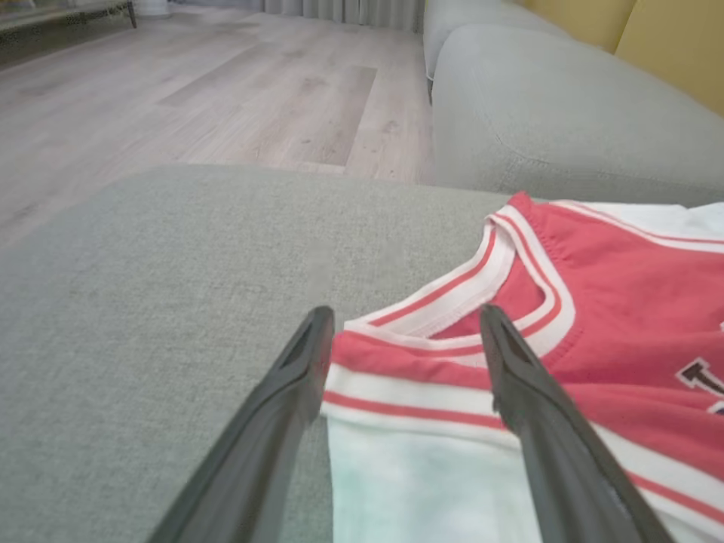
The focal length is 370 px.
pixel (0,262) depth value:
21 centimeters
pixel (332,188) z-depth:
27 centimeters
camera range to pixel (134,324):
18 centimeters
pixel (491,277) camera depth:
19 centimeters
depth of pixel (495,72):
72 centimeters
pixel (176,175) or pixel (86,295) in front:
pixel (86,295)
